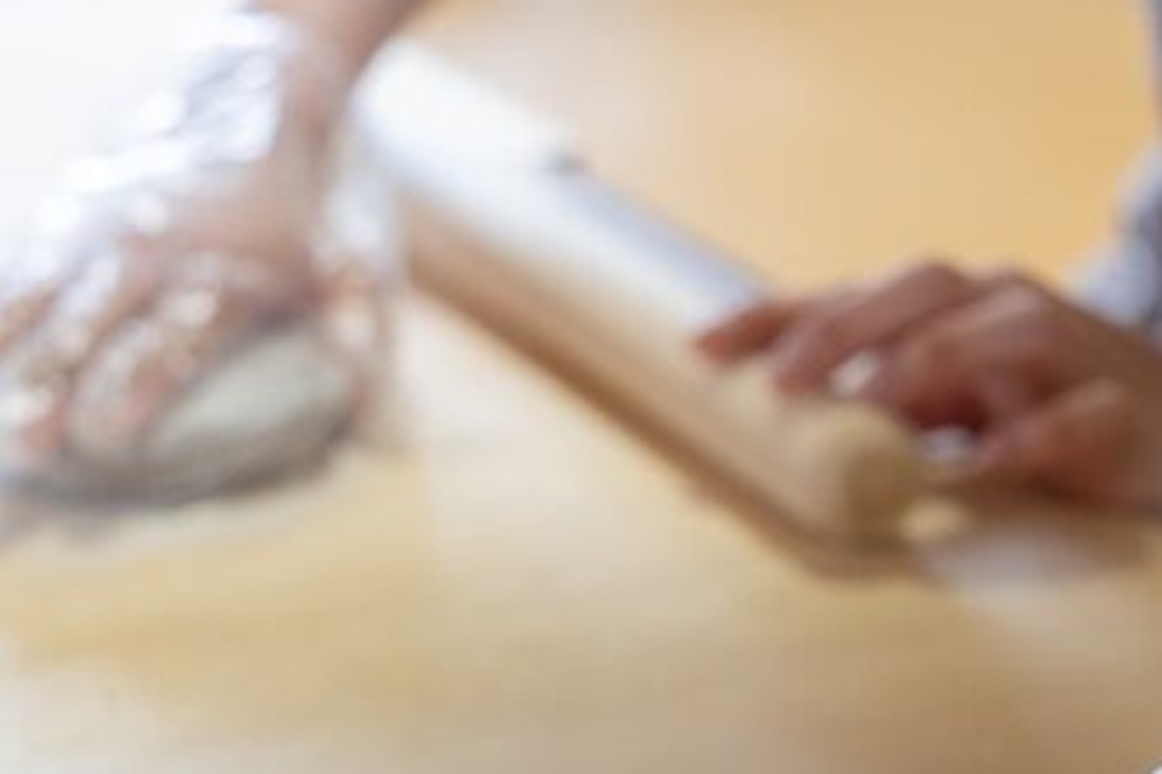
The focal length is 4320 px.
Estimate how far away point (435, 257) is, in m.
1.21
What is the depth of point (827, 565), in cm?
105.7
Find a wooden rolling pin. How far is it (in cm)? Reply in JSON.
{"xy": [614, 299], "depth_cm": 112.4}
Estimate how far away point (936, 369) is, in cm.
108.1
